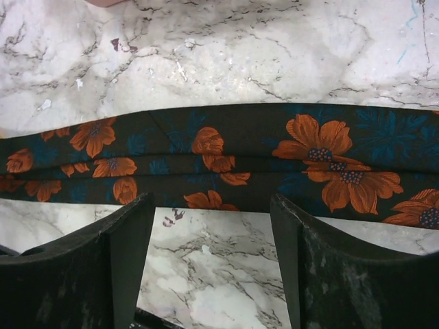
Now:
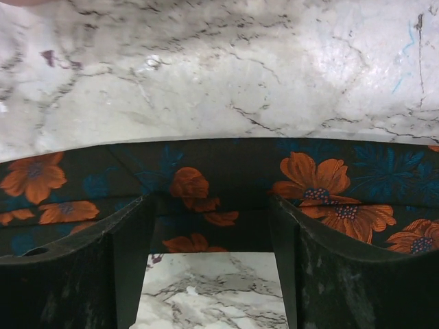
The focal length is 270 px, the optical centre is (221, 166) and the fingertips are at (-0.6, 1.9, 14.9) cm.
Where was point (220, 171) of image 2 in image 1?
[235, 132]
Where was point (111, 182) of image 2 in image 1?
[148, 141]
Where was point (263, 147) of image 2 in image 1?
[272, 111]
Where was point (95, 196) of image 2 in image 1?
[135, 152]
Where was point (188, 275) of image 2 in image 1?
[204, 233]
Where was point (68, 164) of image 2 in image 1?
[118, 125]
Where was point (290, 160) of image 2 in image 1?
[295, 121]
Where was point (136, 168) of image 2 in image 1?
[168, 129]
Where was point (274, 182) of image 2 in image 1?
[280, 141]
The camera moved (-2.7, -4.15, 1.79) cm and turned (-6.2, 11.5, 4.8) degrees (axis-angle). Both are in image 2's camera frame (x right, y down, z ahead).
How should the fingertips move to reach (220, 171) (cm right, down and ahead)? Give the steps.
In image 1: (235, 132)
Lens distortion: small
Corrected for the turn = (235, 132) rotated by (6.2, -11.5, -4.8) degrees = (176, 102)
Disparity in y = 102 − 171 = -69 px
Pixels from centre = 102 − 166 = -64 px
Depth = (focal length × move down − pixels from centre × move ahead) / disparity = (270 × (-4.15) − (-64) × 1.79) / (-69) = (-1120.5 − (-114.56)) / (-69) = -1005.94 / (-69) = 14.6 cm
Right of the camera = (x − centre x) × depth / focal length = (220 − 221) × 14.6 / 270 = -0.1 cm
Down from the camera = (y − centre y) × depth / focal length = (171 − 166) × 14.6 / 270 = 0.3 cm
From the fingertips = (right, down, depth) − fingertips = (-0.1, 0.3, 14.6) − (-0.6, 1.9, 14.9) = (0.5, -1.6, -0.3) cm
Is that point where the fingertips would close? maybe
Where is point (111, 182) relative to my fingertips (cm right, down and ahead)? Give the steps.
In image 1: (148, 141)
Lens distortion: small
Corrected for the turn = (148, 141) rotated by (6.2, -11.5, -4.8) degrees = (81, 117)
Disparity in y = 117 − 182 = -65 px
Pixels from centre = 117 − 166 = -49 px
Depth = (focal length × move down − pixels from centre × move ahead) / disparity = (270 × (-4.15) − (-49) × 1.79) / (-65) = (-1120.5 − (-87.71)) / (-65) = -1032.79 / (-65) = 15.9 cm
Right of the camera = (x − centre x) × depth / focal length = (111 − 221) × 15.9 / 270 = -6.5 cm
Down from the camera = (y − centre y) × depth / focal length = (182 − 166) × 15.9 / 270 = 0.9 cm
From the fingertips = (right, down, depth) − fingertips = (-6.5, 0.9, 15.9) − (-0.6, 1.9, 14.9) = (-5.9, -1.0, 1.0) cm
Is that point where the fingertips would close? no
